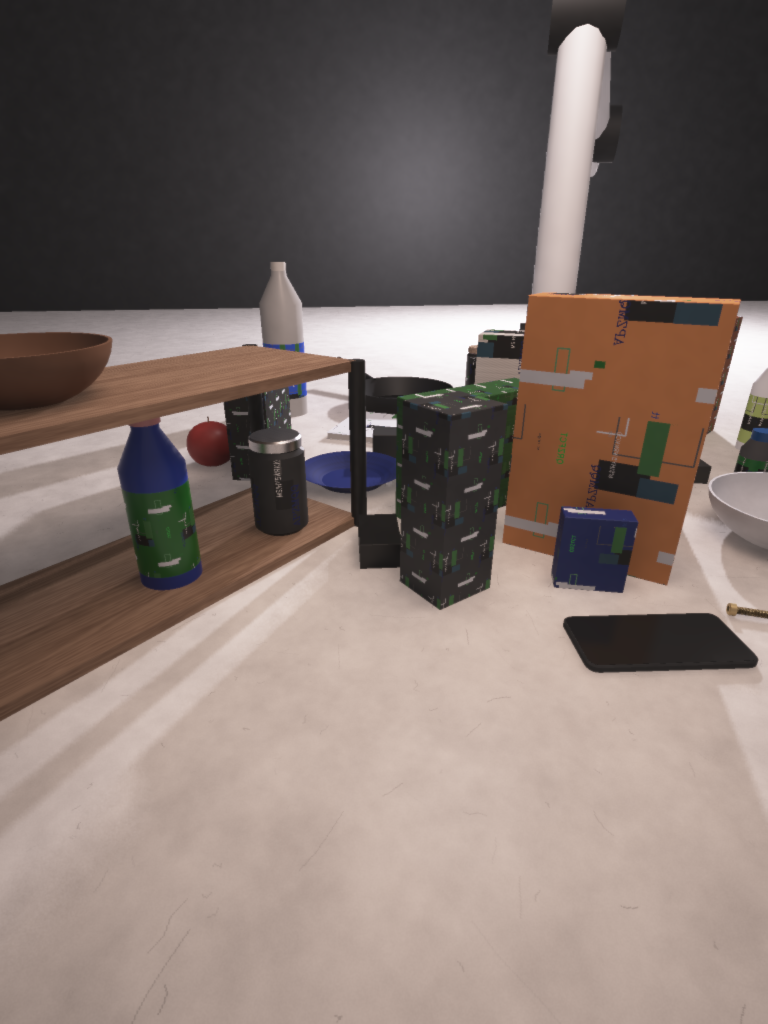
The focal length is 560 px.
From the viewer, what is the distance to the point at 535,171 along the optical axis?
3.584 m

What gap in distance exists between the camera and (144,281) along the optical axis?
3405mm

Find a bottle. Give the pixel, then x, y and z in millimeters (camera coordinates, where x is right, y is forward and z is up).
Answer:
(159, 508), at (-217, 538, 3)

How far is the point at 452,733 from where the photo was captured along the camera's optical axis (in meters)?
0.420

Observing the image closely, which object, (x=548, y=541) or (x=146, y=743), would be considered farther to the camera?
(x=548, y=541)

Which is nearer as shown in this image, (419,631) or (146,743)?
(146,743)

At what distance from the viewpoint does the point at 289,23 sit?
9.944 ft

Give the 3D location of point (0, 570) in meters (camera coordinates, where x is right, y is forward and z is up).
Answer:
(-0.437, 0.632, -0.067)

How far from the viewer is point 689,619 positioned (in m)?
0.538

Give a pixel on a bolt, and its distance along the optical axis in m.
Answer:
(745, 611), 0.551 m

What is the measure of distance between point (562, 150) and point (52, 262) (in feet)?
10.947

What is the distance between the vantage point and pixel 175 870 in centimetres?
32.6

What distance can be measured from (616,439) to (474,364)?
0.817 metres

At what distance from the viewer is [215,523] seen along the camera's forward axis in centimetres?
71.6

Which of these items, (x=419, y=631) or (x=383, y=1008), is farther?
(x=419, y=631)

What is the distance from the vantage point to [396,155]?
3392 mm

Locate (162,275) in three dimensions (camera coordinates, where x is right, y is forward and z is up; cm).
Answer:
(-136.1, 341.1, 145.3)

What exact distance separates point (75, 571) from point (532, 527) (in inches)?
20.52

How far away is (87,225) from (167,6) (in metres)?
1.188
